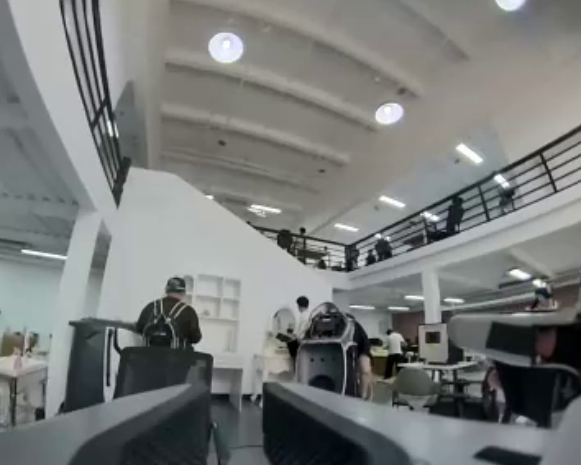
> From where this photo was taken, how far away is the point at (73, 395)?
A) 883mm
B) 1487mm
B)
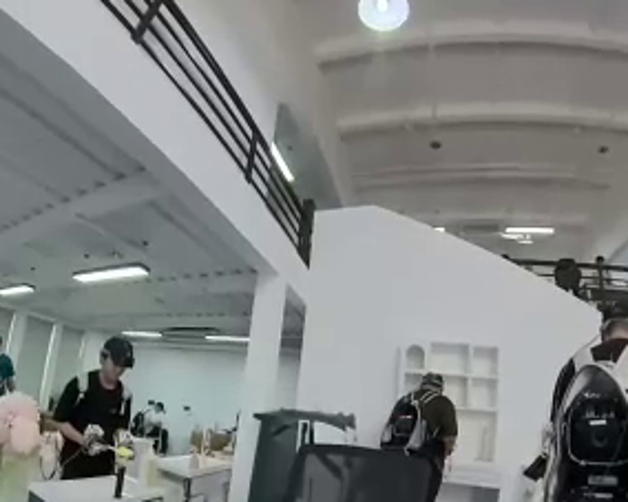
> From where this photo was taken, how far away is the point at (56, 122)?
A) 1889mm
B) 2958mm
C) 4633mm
A)
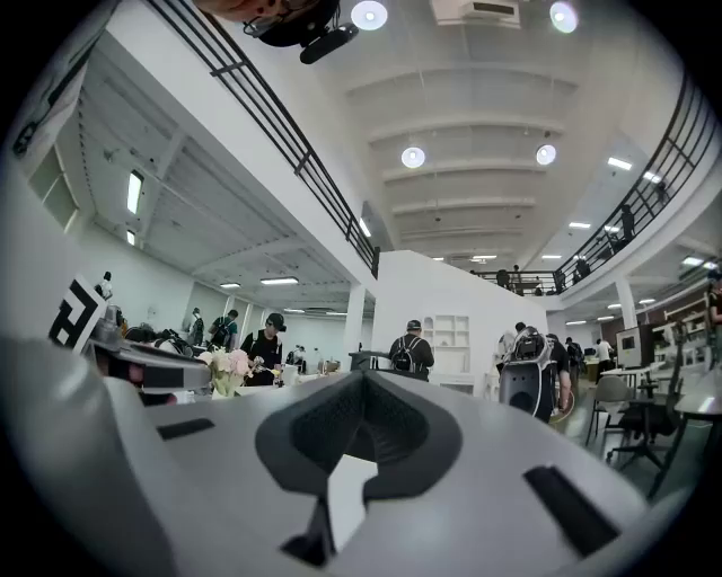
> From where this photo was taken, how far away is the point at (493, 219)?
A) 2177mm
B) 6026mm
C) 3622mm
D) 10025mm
B)
